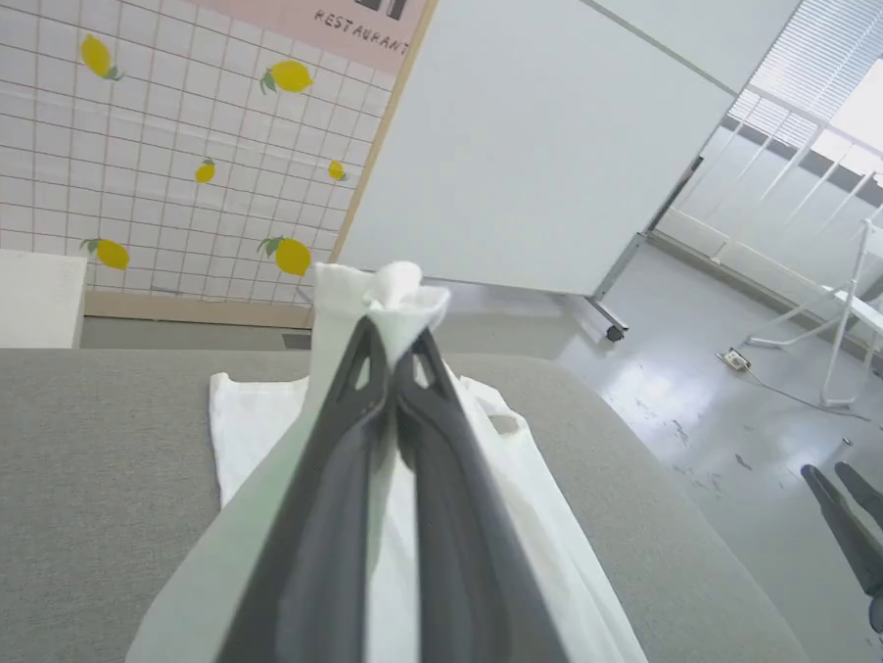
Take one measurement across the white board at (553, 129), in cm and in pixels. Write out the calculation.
Real size ≈ 78.5 cm
Endpoints: (492, 283), (600, 14)
Apparent size = √((600 - 492)² + (283 - 14)²) = 290 px
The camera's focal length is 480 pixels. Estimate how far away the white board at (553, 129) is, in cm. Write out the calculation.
Depth = focal length · real size / apparent size = 480 · 78.5 / 290 = 129.9 cm
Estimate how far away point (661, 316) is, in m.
2.17
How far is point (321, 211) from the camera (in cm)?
98.1
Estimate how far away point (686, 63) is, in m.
1.27
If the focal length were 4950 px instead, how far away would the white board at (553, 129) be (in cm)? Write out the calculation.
Depth = focal length · real size / apparent size = 4950 · 78.5 / 290 = 1339.9 cm
